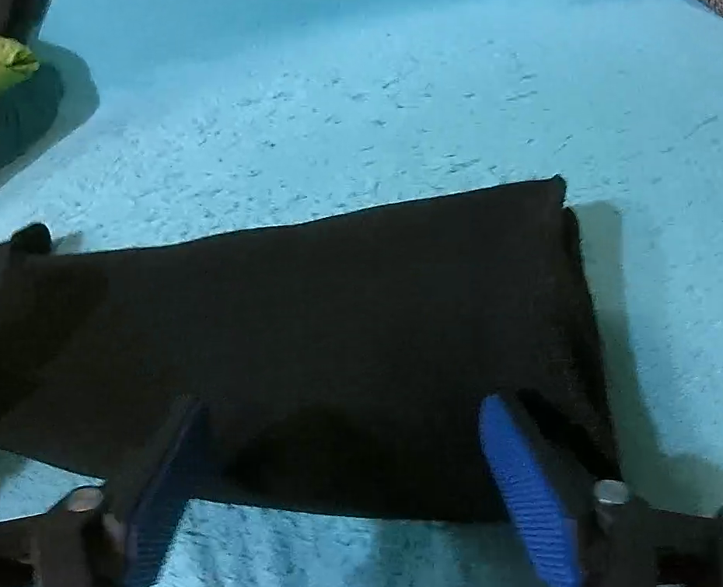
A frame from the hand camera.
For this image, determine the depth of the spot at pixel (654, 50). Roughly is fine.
28 centimetres

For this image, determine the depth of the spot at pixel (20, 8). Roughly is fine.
54 centimetres

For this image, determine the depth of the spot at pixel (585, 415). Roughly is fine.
12 centimetres

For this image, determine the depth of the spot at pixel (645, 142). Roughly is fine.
21 centimetres

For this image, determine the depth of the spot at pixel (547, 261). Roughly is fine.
15 centimetres

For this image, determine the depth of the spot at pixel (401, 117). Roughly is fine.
30 centimetres

